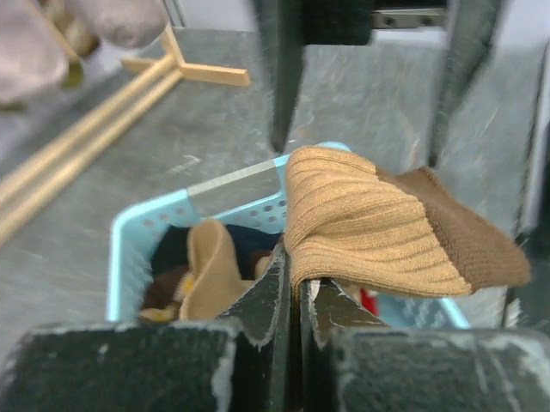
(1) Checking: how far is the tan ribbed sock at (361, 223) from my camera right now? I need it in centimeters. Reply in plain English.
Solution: 11.4cm, roughly.
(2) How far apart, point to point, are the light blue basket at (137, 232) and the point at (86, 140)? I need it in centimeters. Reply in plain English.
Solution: About 27.0cm, straight-line.
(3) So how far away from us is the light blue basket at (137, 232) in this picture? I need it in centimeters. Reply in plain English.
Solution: It's 33.0cm away.
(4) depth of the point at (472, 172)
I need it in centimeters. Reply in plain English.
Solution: 37.8cm from the camera.
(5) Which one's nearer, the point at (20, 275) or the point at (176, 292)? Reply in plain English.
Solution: The point at (176, 292) is nearer.
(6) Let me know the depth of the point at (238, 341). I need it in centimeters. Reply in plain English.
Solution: Approximately 3.6cm.
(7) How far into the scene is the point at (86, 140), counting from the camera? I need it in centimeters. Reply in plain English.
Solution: About 53.0cm.
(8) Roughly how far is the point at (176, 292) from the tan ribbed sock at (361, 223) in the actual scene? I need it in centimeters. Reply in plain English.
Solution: That's roughly 22.6cm.
